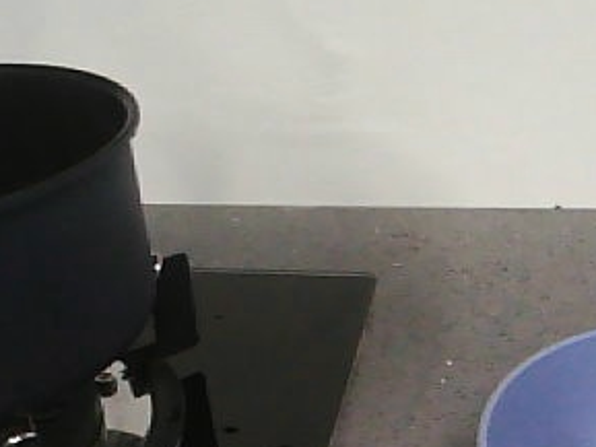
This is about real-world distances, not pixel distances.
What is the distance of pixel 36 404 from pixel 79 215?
69mm

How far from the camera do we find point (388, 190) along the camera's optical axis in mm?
645

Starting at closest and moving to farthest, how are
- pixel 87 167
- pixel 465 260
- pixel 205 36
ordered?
pixel 87 167 → pixel 465 260 → pixel 205 36

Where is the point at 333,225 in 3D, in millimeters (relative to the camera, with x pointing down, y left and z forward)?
(1, -22, 630)

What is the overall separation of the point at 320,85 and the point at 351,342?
0.618 ft

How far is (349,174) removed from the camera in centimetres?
64.5

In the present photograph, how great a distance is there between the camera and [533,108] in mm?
604

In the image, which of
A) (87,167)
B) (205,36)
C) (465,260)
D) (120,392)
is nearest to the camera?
(87,167)

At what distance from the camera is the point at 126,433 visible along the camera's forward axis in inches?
17.15

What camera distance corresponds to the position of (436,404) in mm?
451

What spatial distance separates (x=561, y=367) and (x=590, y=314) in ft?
0.49

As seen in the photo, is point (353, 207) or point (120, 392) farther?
point (353, 207)

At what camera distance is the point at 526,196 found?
631 millimetres

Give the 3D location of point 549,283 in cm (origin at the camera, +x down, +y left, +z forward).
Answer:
(3.2, -13.6, 53.7)

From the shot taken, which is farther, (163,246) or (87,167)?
(163,246)

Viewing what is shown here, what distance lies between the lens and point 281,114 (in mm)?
633

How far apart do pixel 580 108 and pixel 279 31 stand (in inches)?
7.32

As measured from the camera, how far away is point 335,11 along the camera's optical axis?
597 millimetres

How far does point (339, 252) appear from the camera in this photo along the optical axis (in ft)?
1.95

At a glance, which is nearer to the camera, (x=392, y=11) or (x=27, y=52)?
(x=392, y=11)

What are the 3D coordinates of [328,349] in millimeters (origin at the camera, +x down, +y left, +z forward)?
(62, -15, 495)
